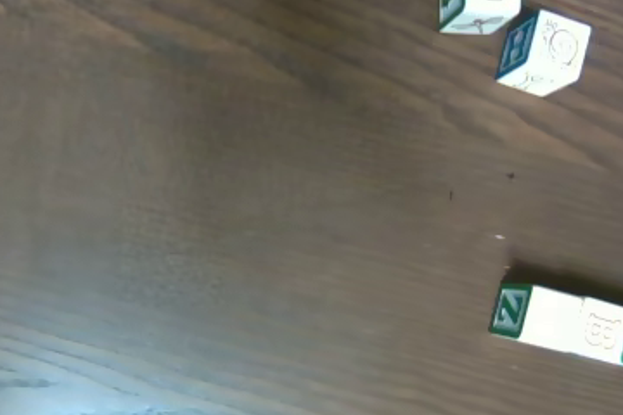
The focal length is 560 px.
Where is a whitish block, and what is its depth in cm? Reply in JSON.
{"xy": [480, 18], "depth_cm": 29.2}
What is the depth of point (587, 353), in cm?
29.7
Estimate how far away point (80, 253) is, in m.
0.296
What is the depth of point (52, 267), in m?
0.295
